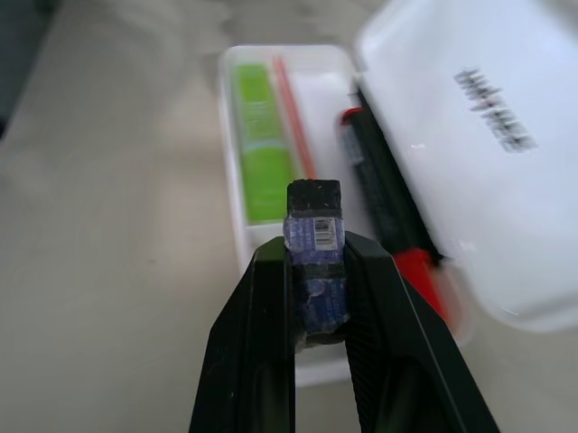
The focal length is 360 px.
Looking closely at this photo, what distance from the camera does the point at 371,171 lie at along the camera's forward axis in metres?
0.182

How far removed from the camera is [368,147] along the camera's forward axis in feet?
0.617

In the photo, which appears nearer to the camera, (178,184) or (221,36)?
(178,184)

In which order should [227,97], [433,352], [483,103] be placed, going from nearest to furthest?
[433,352], [483,103], [227,97]

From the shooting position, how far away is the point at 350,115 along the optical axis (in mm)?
205

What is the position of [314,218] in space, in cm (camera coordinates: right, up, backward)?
(0.8, -0.1, -9.0)

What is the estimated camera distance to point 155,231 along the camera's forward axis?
0.546ft

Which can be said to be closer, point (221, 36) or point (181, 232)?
point (181, 232)

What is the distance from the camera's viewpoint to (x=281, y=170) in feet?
0.591

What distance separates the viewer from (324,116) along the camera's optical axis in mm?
220

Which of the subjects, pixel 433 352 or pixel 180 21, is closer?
pixel 433 352

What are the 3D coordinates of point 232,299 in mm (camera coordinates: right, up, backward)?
(-10, -16, -69)

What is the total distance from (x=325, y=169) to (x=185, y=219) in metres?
0.079

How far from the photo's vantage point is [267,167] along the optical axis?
18.1 centimetres

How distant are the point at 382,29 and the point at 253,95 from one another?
8.7cm

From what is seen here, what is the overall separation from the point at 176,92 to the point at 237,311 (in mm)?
193

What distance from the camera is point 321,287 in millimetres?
78

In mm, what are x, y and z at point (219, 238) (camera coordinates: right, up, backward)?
(-30, -10, -167)

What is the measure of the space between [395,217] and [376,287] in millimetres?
102

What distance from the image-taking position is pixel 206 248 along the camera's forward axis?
16.3 cm

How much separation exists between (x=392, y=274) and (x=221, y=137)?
157mm

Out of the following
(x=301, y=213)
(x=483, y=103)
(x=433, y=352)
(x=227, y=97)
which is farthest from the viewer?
(x=227, y=97)
